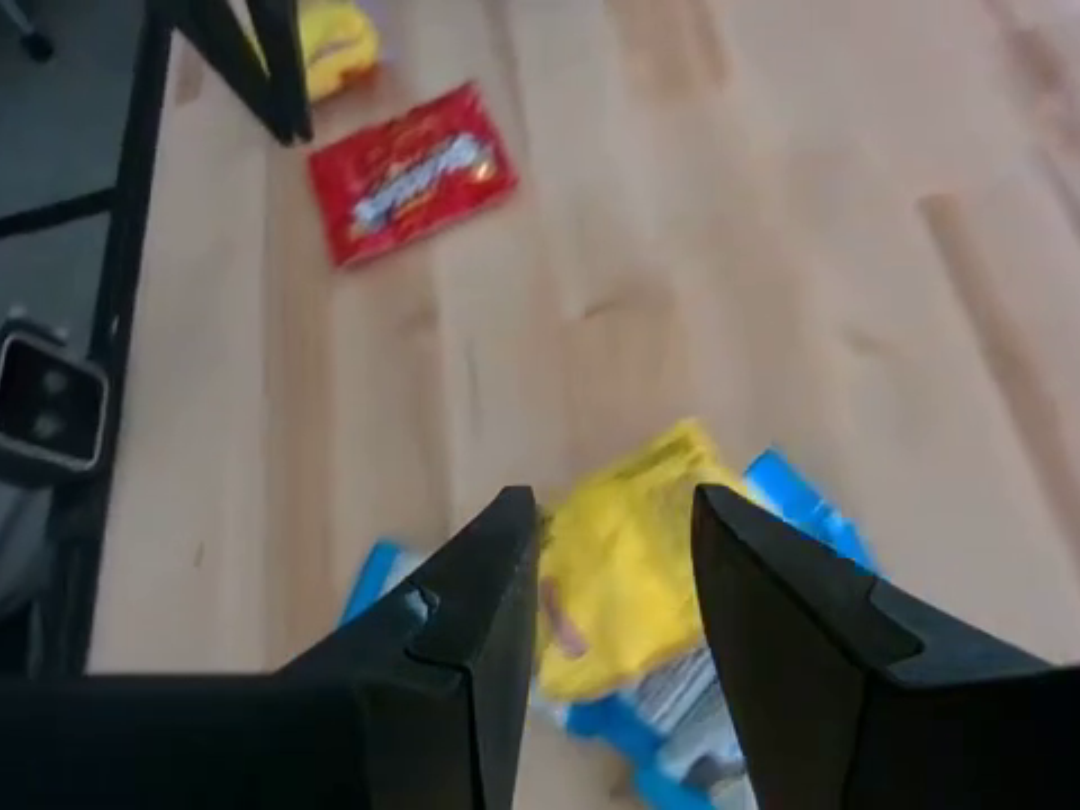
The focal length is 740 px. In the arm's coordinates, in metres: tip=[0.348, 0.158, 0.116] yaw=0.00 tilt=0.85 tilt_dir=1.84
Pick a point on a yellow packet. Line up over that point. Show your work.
Yellow packet: at (622, 561)
Where the gripper would land: (717, 637)
Offset right in the picture ≈ -0.021 m
Offset up in the picture ≈ 0.016 m
Picture right, in the arm's axes = (cos(yaw), sin(yaw)) = (cos(0.00), sin(0.00)) = (1.000, 0.000)
Picture up, in the arm's axes = (-sin(yaw), cos(yaw)) = (0.000, 1.000)
Move = offset right × picture right + offset up × picture up = -0.021 × (1.000, 0.000) + 0.016 × (0.000, 1.000) = (-0.021, 0.016) m
Target = tip + move = (0.348, 0.158) + (-0.021, 0.016) = (0.327, 0.174) m
Length of the move = √((-0.021)² + 0.016²) = 0.026 m
Lined up before moving (within 0.02 m)? 0.026 ≥ 0.02, so no
